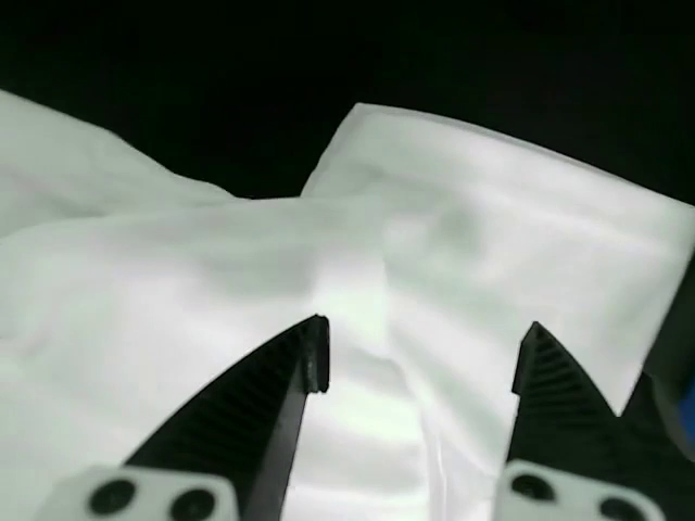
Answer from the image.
Q: Could you estimate how far point <36, 444> is from the camera, in m? Format: JSON
A: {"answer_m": 0.167}
Q: Say whether point <591, 288> is located less than 0.2 meters from the camera that shot this. Format: JSON
A: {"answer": true}
Q: How far is it from point <36, 444> over to point <318, 119>, in m? Format: JSON
A: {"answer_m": 0.144}
Q: Find the distance between point <25, 402> and the camera. [m] Format: JSON
A: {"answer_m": 0.166}
